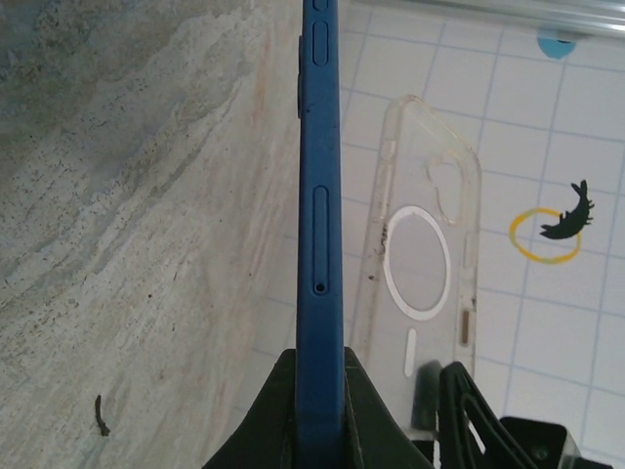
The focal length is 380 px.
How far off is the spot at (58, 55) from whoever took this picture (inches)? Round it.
4 inches
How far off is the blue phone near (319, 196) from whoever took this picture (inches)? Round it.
3 inches
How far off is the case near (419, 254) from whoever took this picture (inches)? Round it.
7 inches
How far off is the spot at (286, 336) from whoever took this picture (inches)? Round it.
18 inches
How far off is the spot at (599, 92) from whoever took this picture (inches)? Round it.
19 inches
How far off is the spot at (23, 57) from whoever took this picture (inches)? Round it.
4 inches
